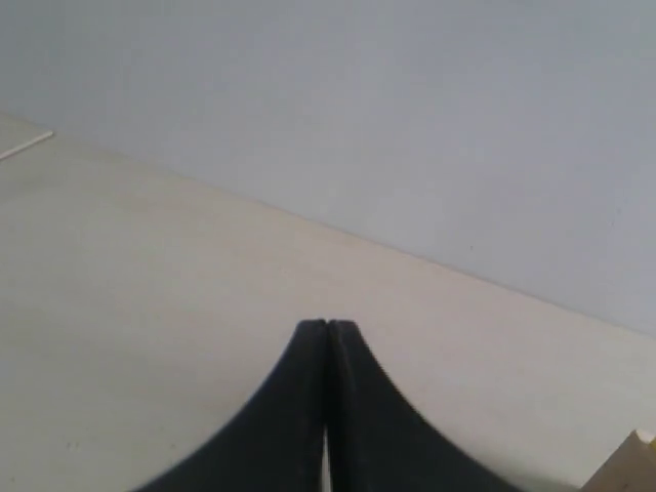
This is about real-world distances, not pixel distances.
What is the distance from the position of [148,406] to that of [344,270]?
0.313 meters

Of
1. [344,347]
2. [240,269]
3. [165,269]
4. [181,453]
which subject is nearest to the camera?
[344,347]

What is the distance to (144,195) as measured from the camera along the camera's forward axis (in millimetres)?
631

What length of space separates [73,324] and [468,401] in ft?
1.197

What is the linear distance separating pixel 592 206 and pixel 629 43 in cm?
20.6

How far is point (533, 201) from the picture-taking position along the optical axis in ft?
2.237

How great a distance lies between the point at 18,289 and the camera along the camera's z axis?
430 millimetres

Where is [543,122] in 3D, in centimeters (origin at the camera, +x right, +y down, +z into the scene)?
(27.2, -12.6, 63.4)

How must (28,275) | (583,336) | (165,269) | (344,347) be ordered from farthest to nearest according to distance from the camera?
1. (583,336)
2. (165,269)
3. (28,275)
4. (344,347)

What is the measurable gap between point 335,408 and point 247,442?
0.026 meters

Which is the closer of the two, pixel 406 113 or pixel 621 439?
pixel 621 439

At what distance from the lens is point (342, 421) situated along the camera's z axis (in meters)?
0.080

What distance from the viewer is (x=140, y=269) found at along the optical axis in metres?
0.505

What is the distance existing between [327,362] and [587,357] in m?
0.655

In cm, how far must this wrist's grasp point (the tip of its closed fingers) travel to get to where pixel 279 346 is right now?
36.4

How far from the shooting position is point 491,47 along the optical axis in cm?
60.1

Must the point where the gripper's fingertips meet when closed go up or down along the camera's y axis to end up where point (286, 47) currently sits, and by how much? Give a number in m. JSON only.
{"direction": "up", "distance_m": 0.248}

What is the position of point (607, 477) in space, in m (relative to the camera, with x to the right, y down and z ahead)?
(0.230, 0.208, 0.416)

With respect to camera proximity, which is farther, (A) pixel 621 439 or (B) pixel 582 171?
(B) pixel 582 171

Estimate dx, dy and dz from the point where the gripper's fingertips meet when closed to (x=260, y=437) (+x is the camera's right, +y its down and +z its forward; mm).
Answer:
(-11, -2, -49)

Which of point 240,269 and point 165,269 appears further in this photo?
point 240,269

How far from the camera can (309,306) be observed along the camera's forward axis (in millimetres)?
540

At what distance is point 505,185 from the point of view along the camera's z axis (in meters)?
0.675

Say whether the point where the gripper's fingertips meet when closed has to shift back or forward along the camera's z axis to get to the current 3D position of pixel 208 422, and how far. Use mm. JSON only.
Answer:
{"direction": "forward", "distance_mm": 255}

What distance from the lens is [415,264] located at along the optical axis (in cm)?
70.8

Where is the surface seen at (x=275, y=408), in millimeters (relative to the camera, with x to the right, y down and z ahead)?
(-8, 29, 79)

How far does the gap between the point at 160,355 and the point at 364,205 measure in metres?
0.371
